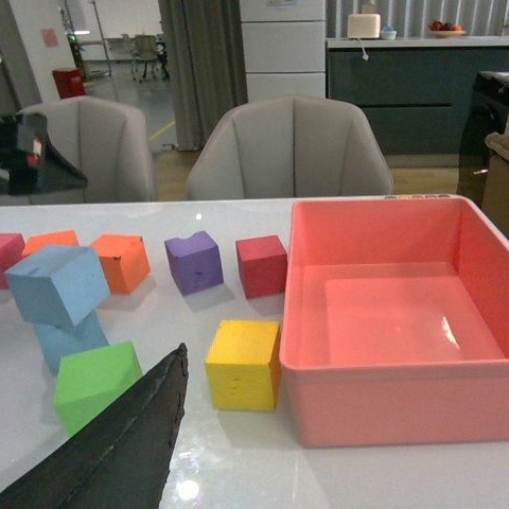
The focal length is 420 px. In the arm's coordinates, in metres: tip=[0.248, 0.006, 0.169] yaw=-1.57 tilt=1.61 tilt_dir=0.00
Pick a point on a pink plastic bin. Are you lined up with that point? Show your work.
Pink plastic bin: pixel (416, 408)
Where the gripper would land if it went straight down: below the picture
Gap right in the picture: about 0.071 m
Gap up in the picture: about 0.168 m
Picture right, in the arm's axes = (cos(yaw), sin(yaw)) = (cos(-1.57), sin(-1.57)) = (0.001, -1.000)
Picture up, in the arm's axes = (-sin(yaw), cos(yaw)) = (1.000, 0.001)
Move = gap right * picture right + gap up * picture up = 0.071 * (0.001, -1.000) + 0.168 * (1.000, 0.001) = (0.168, -0.071) m
Goal = tip + move = (0.248, 0.006) + (0.168, -0.071) = (0.416, -0.065) m
Length of the move = sqrt(0.168^2 + (-0.071)^2) = 0.182 m
Lined up (within 0.02 m)? 0.182 >= 0.02, so no
